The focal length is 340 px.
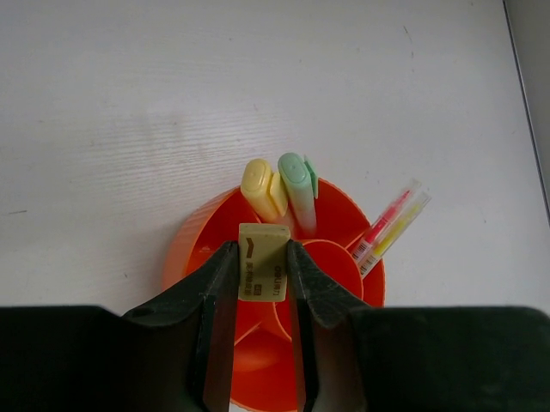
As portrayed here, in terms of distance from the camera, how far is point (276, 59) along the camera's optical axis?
33.1cm

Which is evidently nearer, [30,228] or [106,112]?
[30,228]

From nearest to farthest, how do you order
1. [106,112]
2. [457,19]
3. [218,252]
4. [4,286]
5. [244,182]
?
1. [218,252]
2. [244,182]
3. [4,286]
4. [106,112]
5. [457,19]

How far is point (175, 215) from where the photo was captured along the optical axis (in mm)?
272

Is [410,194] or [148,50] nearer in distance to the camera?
[410,194]

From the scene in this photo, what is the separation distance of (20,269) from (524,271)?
622 millimetres

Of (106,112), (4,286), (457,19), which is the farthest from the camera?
(457,19)

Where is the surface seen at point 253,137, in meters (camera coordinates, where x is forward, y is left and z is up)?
(0.312, 0.022, 0.068)

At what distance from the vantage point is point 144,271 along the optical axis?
25.7 centimetres

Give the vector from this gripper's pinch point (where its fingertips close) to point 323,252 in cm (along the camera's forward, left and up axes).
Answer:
(5.5, -3.4, -0.9)

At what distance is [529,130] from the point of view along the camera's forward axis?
0.567m

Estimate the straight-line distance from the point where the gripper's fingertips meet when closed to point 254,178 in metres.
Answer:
0.043

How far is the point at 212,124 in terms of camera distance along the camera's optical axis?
0.294 metres

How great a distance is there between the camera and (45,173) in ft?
0.762

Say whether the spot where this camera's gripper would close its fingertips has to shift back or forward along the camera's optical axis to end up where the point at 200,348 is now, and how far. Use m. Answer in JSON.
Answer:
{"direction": "back", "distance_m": 0.076}

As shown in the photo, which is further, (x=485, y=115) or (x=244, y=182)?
(x=485, y=115)

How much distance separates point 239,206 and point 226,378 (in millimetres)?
112

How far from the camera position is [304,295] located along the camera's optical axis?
85 mm

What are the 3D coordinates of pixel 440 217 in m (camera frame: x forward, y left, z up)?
(0.426, -0.208, -0.009)

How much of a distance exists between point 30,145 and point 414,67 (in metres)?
0.425

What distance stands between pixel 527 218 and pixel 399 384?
629 mm

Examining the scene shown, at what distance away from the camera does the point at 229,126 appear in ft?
0.989

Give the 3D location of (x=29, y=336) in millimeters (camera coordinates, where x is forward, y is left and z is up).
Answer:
(33, 24, -12)

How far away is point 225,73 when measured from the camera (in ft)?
0.997

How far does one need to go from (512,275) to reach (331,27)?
433 mm

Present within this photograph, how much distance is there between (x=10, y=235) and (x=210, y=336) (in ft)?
0.692

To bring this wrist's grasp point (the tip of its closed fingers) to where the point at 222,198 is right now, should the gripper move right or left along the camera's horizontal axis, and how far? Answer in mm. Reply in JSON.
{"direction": "left", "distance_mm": 26}
